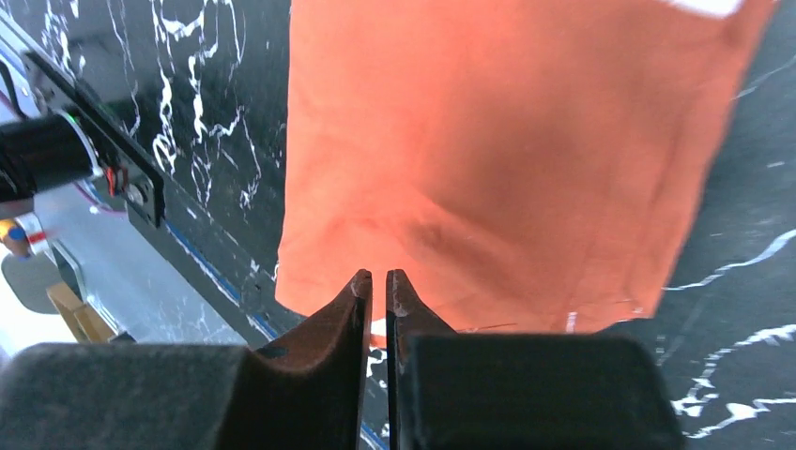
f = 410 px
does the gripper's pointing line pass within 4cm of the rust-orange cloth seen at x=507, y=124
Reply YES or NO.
NO
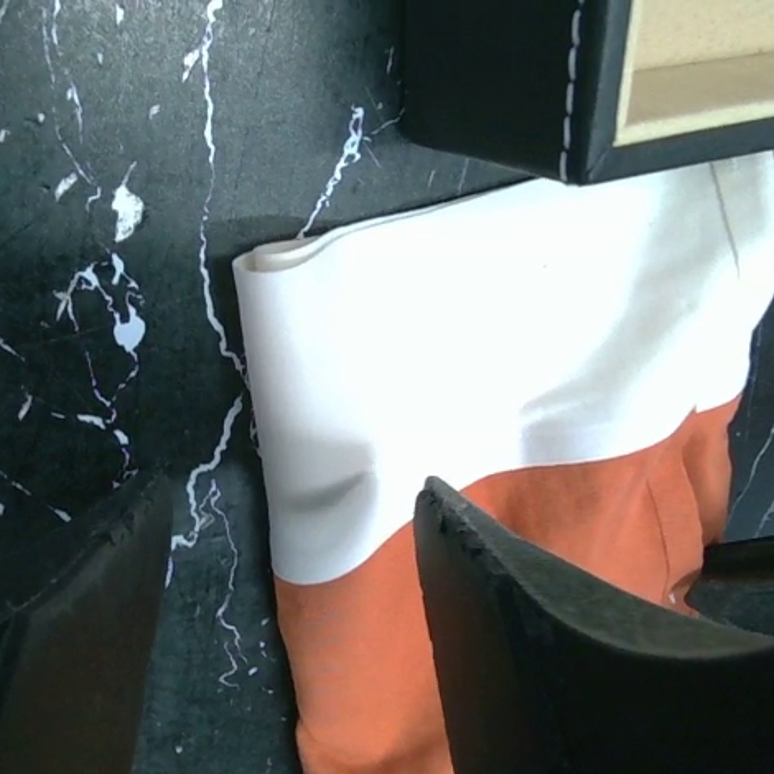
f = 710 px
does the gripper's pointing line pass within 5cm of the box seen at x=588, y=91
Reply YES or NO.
NO
